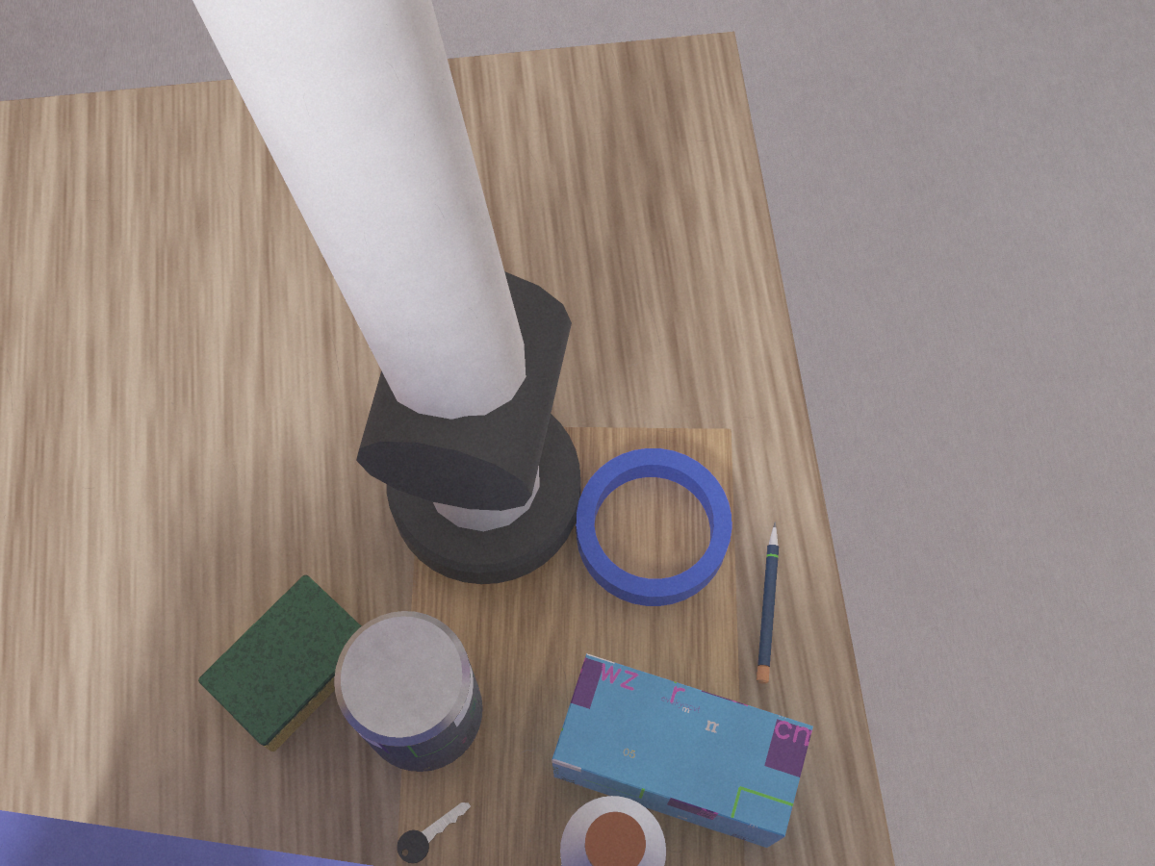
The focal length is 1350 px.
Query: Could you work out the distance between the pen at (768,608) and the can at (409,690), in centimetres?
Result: About 24.6 cm apart.
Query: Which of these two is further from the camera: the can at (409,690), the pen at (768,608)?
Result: The pen is the more distant one.
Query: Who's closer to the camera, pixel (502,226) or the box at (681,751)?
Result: The nearer one is the box at (681,751).
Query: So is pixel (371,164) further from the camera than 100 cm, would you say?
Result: no
